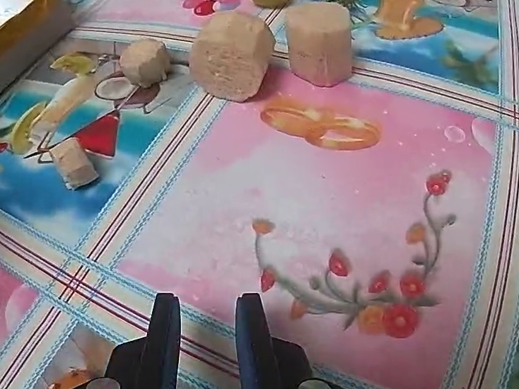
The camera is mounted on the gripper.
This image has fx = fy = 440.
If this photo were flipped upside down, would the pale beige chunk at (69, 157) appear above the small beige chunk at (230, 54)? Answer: yes
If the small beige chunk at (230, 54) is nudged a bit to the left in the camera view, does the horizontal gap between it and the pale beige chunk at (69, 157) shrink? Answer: yes
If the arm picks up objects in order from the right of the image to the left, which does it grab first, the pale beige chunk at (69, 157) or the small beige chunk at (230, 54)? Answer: the small beige chunk
